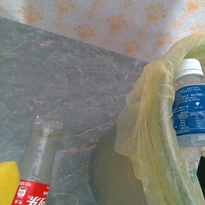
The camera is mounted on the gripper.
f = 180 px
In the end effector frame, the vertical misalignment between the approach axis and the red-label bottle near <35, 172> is 168 millimeters down.
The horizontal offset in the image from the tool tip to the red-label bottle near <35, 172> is 118 millimeters to the left.
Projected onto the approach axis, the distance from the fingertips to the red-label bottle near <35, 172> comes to 144 millimeters.
